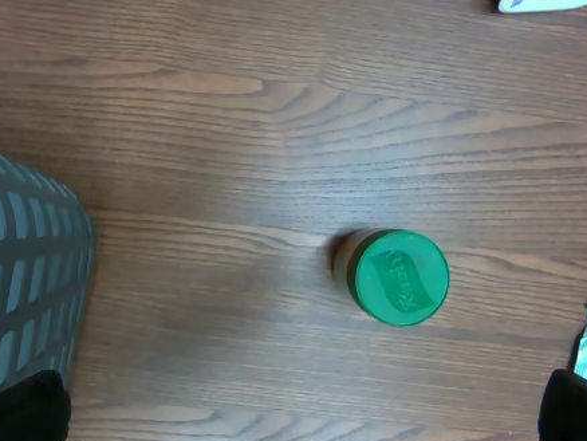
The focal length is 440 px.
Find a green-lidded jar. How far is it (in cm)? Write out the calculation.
Location: (390, 266)
Opposite edges: (392, 229), (392, 325)
Apparent size = 325 − 229 = 96 px
Physical size ≈ 6.4 cm
Depth = focal length × physical size ÷ apparent size = 440 × 6.4 ÷ 96 = 29.3 cm
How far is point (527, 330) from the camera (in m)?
0.387
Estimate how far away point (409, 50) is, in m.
0.371
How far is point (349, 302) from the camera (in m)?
0.377
